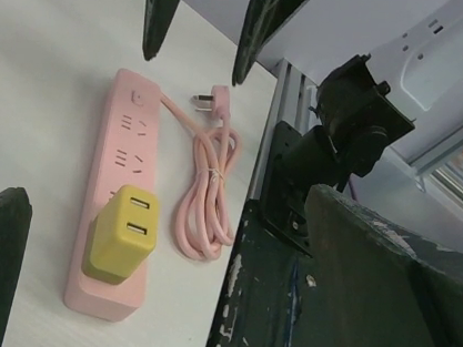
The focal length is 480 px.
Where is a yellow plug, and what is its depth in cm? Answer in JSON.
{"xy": [122, 233], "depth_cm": 25.4}
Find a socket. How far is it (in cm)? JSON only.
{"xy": [126, 150], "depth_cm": 36.7}
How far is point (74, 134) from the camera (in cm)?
38.7
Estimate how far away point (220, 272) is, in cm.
38.3
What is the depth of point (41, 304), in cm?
28.0
